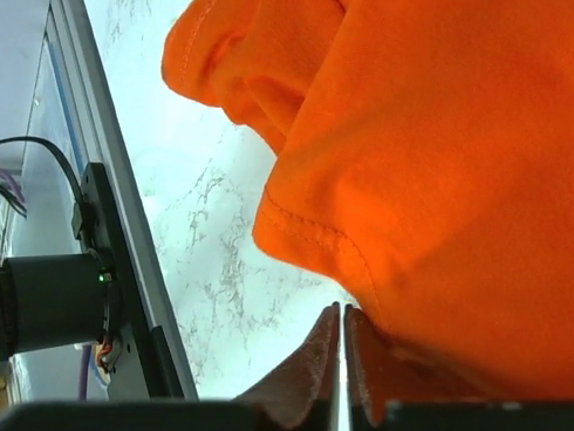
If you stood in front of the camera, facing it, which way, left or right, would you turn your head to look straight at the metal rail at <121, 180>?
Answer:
Right
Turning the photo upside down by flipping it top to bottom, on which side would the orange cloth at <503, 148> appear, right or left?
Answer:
Right
